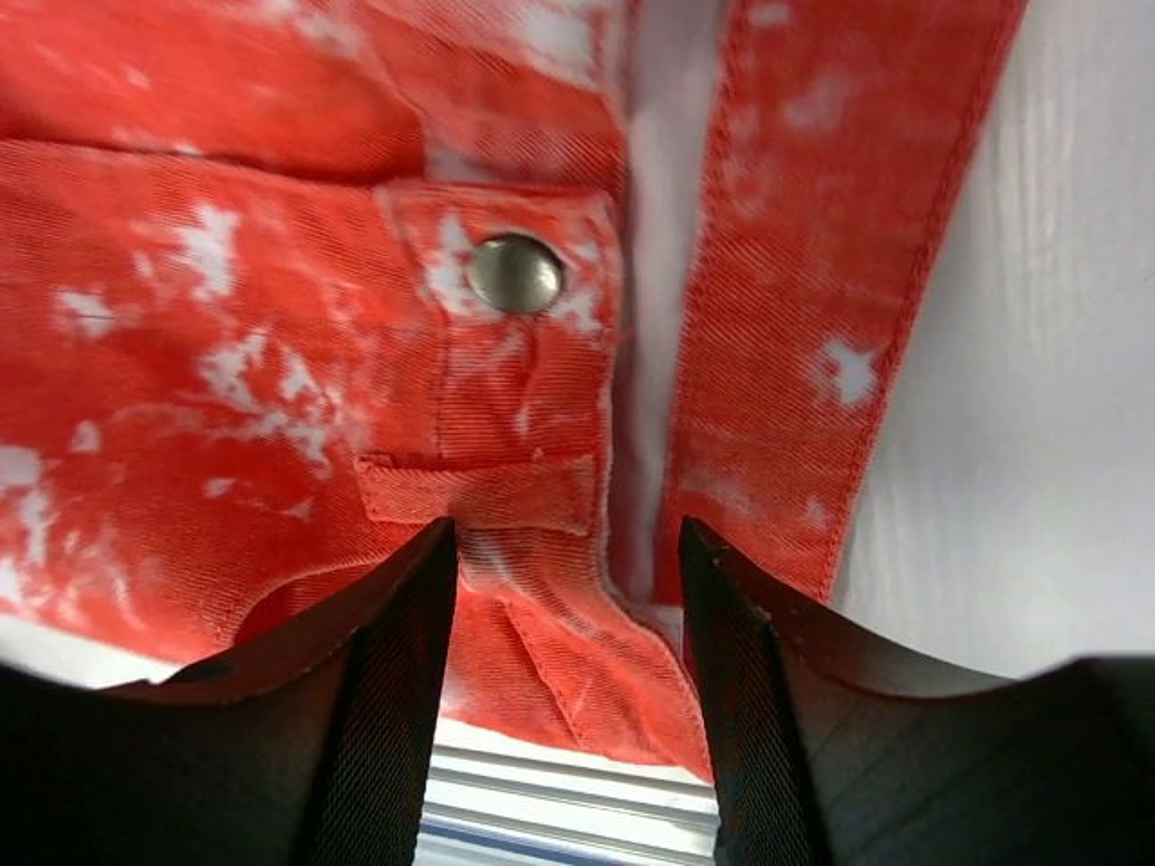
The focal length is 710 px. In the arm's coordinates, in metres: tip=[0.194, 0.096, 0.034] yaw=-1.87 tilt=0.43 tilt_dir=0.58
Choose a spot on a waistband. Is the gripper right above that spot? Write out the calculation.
Waistband: pixel (542, 596)
Going straight down, the gripper lands at: (565, 533)
Gap right in the picture ≈ -0.003 m
Gap up in the picture ≈ -0.010 m
Picture right, in the arm's axes = (cos(yaw), sin(yaw)) = (cos(-1.87), sin(-1.87)) = (-0.295, -0.956)
Picture up, in the arm's axes = (-sin(yaw), cos(yaw)) = (0.956, -0.295)
Move = gap right · picture right + gap up · picture up = -0.003 · (-0.295, -0.956) + (-0.010) · (0.956, -0.295) = (-0.009, 0.006) m
New position = tip + move = (0.194, 0.096) + (-0.009, 0.006) = (0.185, 0.102) m
Length of the move = √((-0.009)² + 0.006²) = 0.011 m
Lined up (within 0.02 m)? 0.011 < 0.02, so yes
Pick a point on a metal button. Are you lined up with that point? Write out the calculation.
Metal button: pixel (515, 273)
Going straight down, the gripper lands at: (565, 533)
Gap right in the picture ≈ -0.011 m
Gap up in the picture ≈ 0.054 m
Picture right, in the arm's axes = (cos(yaw), sin(yaw)) = (cos(-1.87), sin(-1.87)) = (-0.295, -0.956)
Picture up, in the arm's axes = (-sin(yaw), cos(yaw)) = (0.956, -0.295)
Move = gap right · picture right + gap up · picture up = -0.011 · (-0.295, -0.956) + 0.054 · (0.956, -0.295) = (0.055, -0.005) m
New position = tip + move = (0.194, 0.096) + (0.055, -0.005) = (0.249, 0.091) m
Length of the move = √(0.055² + (-0.005)²) = 0.055 m
Lined up (within 0.02 m)? 0.055 ≥ 0.02, so no
